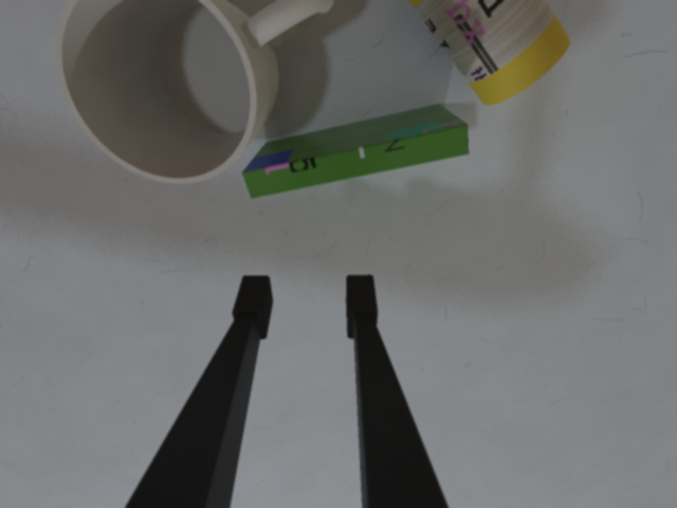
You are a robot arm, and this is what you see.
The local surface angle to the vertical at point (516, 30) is 88 deg.
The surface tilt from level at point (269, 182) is 0 deg.
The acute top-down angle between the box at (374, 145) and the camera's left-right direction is 12 deg.
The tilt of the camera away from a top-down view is 30 deg.
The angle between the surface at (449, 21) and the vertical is 41 deg.
